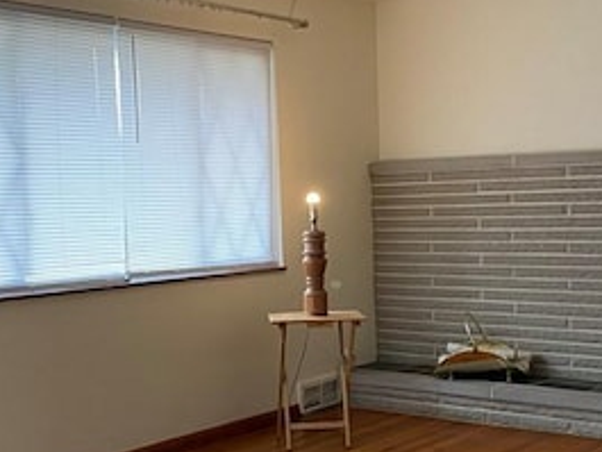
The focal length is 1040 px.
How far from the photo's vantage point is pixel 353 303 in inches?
237

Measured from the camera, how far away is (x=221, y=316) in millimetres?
5114

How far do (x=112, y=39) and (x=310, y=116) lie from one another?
1384mm

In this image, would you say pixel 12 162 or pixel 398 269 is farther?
pixel 398 269

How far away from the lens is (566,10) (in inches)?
214

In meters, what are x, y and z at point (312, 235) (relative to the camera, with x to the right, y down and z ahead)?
(0.06, 0.04, 4.99)

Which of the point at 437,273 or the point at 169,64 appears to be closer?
the point at 169,64

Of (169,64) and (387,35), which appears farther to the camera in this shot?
(387,35)

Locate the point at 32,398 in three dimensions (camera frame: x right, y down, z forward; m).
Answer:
(-1.10, 0.71, 4.26)

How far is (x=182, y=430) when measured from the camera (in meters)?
4.91

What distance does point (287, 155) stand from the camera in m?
5.54

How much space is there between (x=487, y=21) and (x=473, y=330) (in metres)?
1.72

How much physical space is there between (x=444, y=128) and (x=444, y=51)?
0.44 meters

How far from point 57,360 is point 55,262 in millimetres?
410

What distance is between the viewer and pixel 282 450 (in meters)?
4.87

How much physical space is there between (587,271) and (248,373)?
184 cm

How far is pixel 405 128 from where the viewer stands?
6094mm

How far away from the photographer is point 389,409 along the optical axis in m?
5.67

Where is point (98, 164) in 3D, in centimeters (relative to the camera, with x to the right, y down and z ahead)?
(-88, -27, 457)

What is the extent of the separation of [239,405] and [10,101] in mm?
1926

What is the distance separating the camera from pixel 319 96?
575cm
